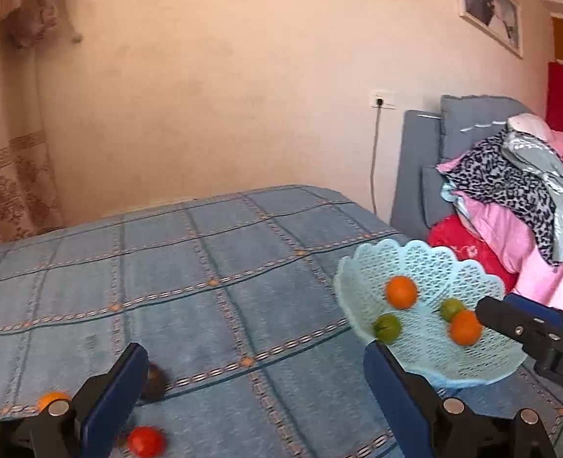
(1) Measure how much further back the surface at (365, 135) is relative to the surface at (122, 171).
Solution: 39.0 centimetres
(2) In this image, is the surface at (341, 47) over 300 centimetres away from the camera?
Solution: no
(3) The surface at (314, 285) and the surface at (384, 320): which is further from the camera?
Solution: the surface at (314, 285)
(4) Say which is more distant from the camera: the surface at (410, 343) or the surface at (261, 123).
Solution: the surface at (261, 123)
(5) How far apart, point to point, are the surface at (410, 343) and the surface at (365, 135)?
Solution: 135.4 centimetres
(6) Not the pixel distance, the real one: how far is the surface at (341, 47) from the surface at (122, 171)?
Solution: 110.5 centimetres
